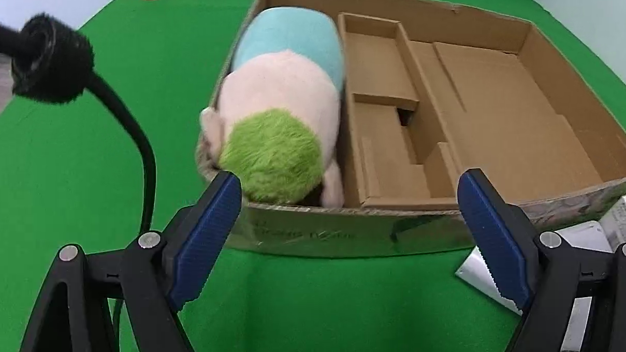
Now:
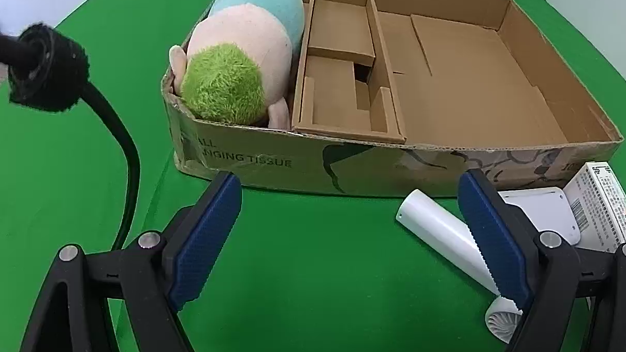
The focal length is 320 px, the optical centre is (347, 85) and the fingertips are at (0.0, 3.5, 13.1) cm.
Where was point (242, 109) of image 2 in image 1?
[301, 186]
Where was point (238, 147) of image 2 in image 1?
[297, 225]
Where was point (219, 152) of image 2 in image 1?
[273, 231]
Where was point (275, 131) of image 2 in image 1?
[345, 211]
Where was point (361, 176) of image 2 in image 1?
[423, 238]
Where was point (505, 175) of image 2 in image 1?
[555, 218]
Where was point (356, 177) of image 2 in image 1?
[418, 239]
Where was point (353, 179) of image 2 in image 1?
[415, 241]
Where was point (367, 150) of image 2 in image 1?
[437, 219]
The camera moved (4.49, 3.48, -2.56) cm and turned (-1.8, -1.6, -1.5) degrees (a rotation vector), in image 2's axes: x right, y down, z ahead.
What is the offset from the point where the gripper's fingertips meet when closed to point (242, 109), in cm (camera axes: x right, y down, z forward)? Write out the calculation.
Same point in image 1: (301, 186)
Lens distortion: small
Corrected for the turn = (301, 186) rotated by (1.8, 1.6, 1.5) degrees = (308, 174)
Shift in x = 308 - 242 = 66 px
Pixels from centre = 308 - 347 = -39 px
Depth = (focal length * move right - pixels from centre * move ahead) / shift = (320 * 4.49 - (-39) * (-2.56)) / 66 = (1436.8 - 99.84) / 66 = 1336.96 / 66 = 20.3 cm
Right of the camera ~ -7.0 cm
Down from the camera ~ 1.6 cm
From the fingertips = (right, down, depth) - fingertips = (-7.0, 1.6, 20.3) - (0.0, 3.5, 13.1) = (-7.0, -1.9, 7.2) cm
Is that point where the fingertips would close? no
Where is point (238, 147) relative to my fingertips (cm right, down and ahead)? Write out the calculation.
Same point in image 1: (297, 225)
Lens distortion: too large to triangulate
Estimated depth ~ 20.2 cm
Right of the camera ~ -7.3 cm
Down from the camera ~ 4.1 cm
From the fingertips = (right, down, depth) - fingertips = (-7.3, 4.1, 20.2) - (0.0, 3.5, 13.1) = (-7.3, 0.6, 7.1) cm
Is that point where the fingertips would close? no
